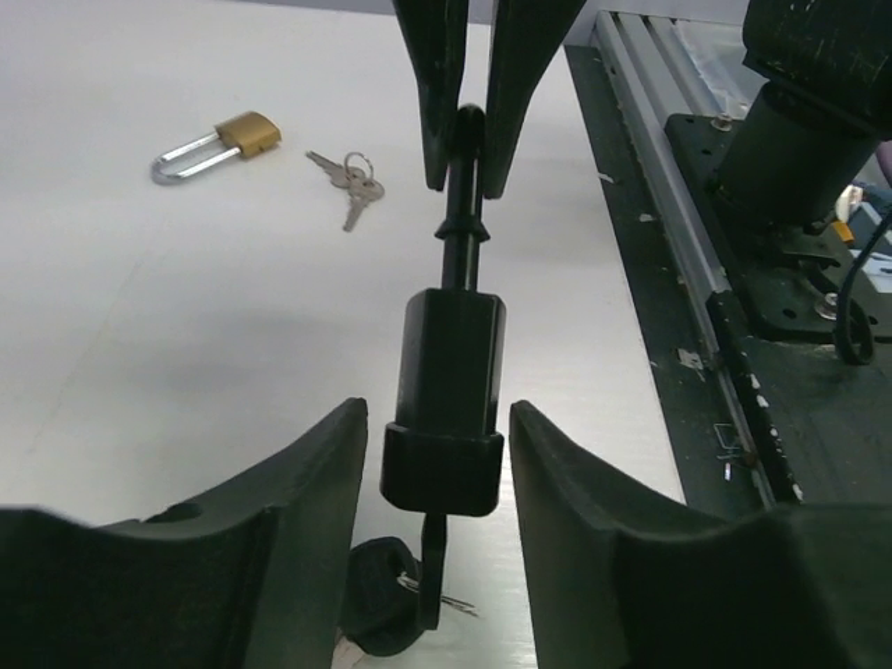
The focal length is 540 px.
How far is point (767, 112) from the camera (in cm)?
26.6
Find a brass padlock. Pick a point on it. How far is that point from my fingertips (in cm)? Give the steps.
Where the fingertips would meet: pixel (435, 410), depth ≈ 14.9 cm
Brass padlock: pixel (248, 133), depth ≈ 31.4 cm
Forward = object depth − fingertip depth = 31.4 − 14.9 = 16.5 cm
Right of the fingertips ≈ -11.3 cm
Down from the fingertips ≈ -14.1 cm
Straight-line distance = √(forward² + right² + down²) = √(16.5² + (-11.3)² + (-14.1)²) = 24.5 cm
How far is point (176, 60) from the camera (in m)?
0.39
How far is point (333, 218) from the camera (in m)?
0.29
